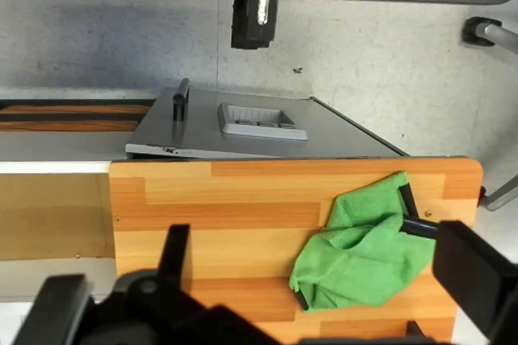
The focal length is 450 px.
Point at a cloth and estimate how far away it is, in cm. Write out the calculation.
Location: (359, 257)
Opposite edges: (289, 280), (403, 232)
Span in pixels = √((403 - 289)² + (280 - 232)²) = 124 px
True span ≈ 13.5 cm
Distance = focal length · true span / span in pixels = 450 · 13.5 / 124 = 49.0 cm
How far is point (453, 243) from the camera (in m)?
0.148
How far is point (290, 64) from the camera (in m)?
1.026
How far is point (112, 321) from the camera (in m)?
0.110
